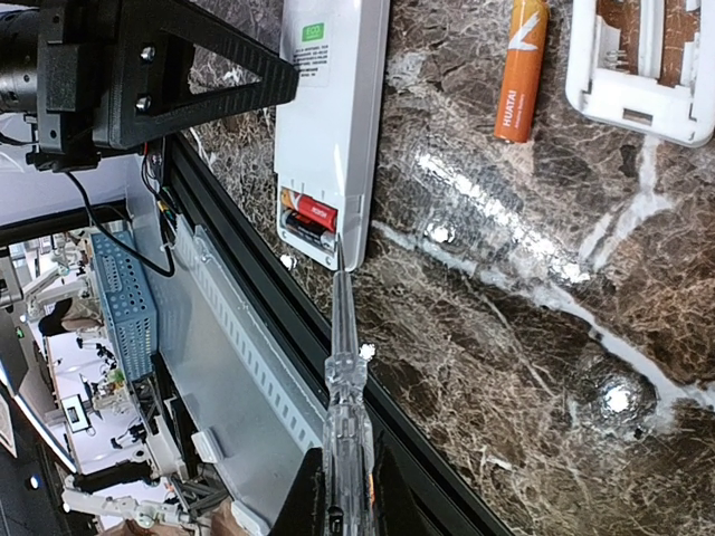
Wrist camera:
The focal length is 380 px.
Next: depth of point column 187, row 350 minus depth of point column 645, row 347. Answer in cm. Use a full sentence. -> Measured from the camera, point column 187, row 350 sits behind point column 645, row 347 by 38.9 cm.
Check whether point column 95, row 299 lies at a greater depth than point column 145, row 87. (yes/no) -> Yes
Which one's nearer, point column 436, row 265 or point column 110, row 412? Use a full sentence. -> Of point column 436, row 265 and point column 110, row 412, the camera is closer to point column 436, row 265.
